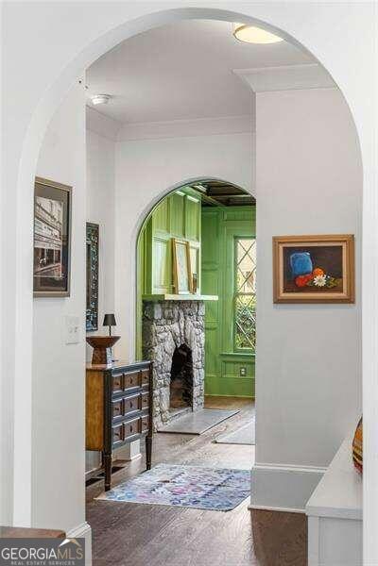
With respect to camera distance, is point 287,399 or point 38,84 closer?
point 38,84

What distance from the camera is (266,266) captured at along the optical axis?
15.8ft

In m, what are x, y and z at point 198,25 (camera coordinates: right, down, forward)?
(0.05, -1.37, 3.99)

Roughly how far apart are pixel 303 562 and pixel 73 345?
1591 millimetres

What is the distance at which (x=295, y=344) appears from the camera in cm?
475

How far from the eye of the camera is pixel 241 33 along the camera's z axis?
160 inches

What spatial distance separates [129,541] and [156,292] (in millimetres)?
3583

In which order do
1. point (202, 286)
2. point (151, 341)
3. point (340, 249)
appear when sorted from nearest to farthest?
point (340, 249)
point (151, 341)
point (202, 286)

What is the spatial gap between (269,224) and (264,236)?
0.09 meters

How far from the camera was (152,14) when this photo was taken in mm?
2428

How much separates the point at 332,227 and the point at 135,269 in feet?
7.08

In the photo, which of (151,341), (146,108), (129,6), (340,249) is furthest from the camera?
(151,341)

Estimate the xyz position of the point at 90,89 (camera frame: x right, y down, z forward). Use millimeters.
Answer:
(-694, -1365, 5262)

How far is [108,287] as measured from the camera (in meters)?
6.24

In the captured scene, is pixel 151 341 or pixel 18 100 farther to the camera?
pixel 151 341

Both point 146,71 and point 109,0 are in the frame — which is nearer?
point 109,0

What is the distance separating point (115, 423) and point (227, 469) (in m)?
1.17

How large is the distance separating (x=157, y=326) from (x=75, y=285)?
360 centimetres

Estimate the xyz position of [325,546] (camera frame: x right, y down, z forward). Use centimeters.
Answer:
(47, 92, 260)

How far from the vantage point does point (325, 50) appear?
2.28 metres

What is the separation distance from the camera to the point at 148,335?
723cm

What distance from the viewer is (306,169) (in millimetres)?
4758

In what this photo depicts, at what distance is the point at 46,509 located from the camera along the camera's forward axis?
3.54 meters
